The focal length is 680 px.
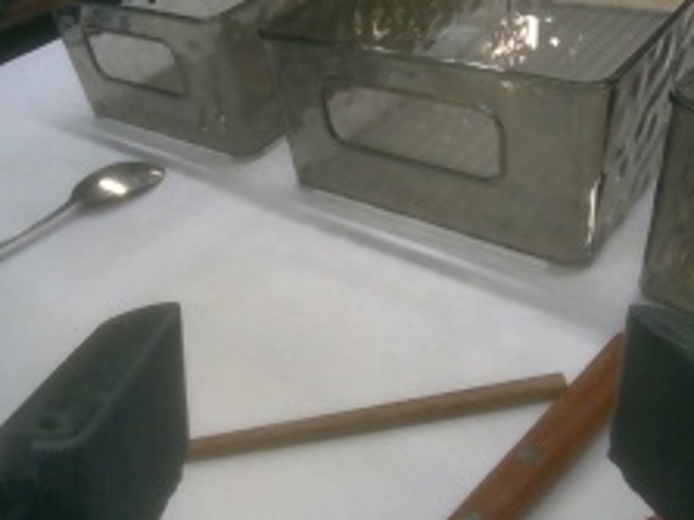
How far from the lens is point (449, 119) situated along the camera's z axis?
0.840ft

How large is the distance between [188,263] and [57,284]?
0.200 feet

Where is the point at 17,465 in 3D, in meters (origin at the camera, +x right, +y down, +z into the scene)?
(-0.031, 0.019, 0.062)

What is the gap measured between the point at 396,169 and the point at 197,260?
97 millimetres

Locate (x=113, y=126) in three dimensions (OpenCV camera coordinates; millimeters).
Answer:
(-144, -82, 421)

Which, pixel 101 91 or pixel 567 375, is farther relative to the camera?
pixel 101 91

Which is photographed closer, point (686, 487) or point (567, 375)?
point (686, 487)

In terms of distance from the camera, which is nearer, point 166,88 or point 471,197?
point 471,197

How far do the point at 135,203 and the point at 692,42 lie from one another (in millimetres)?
261

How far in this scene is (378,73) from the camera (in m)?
0.26

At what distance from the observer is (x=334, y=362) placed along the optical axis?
0.24m

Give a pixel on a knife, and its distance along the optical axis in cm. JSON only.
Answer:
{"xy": [536, 446], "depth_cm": 19.0}

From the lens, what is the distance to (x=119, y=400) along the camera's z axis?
0.227 feet

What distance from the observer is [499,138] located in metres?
0.24

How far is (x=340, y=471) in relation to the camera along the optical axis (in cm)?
20.7

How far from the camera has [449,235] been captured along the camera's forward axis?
0.29 meters

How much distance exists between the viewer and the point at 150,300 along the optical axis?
0.941 feet

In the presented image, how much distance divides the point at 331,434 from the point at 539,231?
0.11 m
